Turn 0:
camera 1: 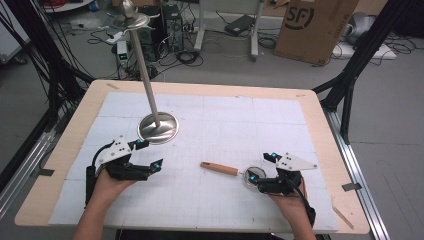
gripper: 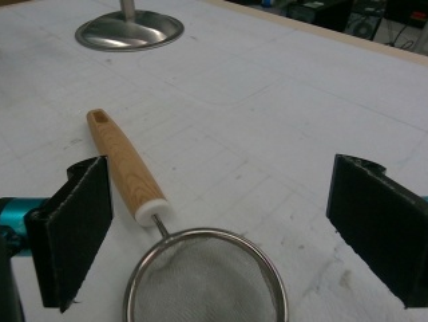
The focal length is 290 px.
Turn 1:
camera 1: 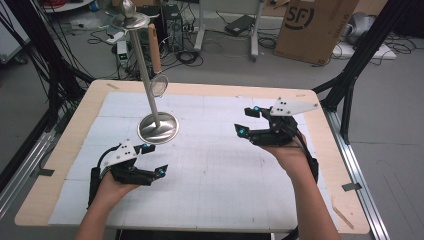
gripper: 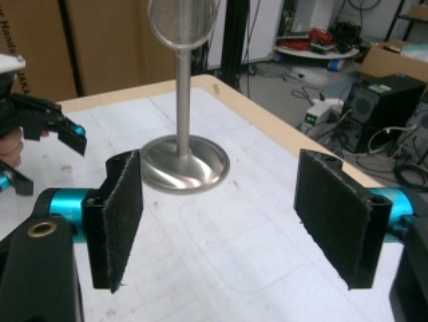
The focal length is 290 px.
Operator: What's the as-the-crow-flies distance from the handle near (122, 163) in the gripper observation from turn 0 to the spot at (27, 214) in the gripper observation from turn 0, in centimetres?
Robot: roughly 10.8 cm
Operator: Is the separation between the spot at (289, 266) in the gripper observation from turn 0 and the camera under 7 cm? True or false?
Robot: False.
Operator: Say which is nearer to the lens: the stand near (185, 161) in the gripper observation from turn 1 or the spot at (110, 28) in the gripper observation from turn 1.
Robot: The stand near (185, 161) in the gripper observation from turn 1, it seems.
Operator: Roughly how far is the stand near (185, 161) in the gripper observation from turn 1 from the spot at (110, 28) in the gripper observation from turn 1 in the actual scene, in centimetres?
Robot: It's about 156.4 cm.
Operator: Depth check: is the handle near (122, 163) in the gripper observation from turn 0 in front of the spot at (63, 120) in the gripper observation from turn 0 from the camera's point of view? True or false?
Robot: True.
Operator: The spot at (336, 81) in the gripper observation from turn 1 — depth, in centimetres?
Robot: Around 262.6 cm.
